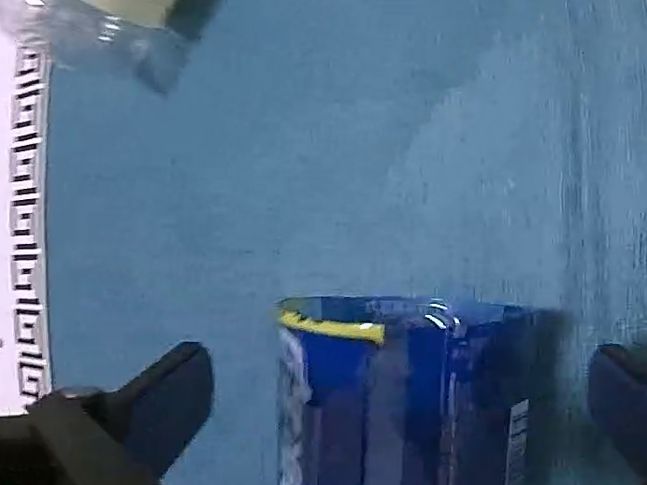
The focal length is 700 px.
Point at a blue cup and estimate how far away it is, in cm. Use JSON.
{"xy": [404, 401], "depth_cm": 14.0}
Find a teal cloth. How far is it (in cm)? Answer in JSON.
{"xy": [435, 85], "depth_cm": 20.8}
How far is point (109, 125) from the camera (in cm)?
26.5
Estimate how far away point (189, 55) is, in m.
0.248
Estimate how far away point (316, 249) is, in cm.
22.2
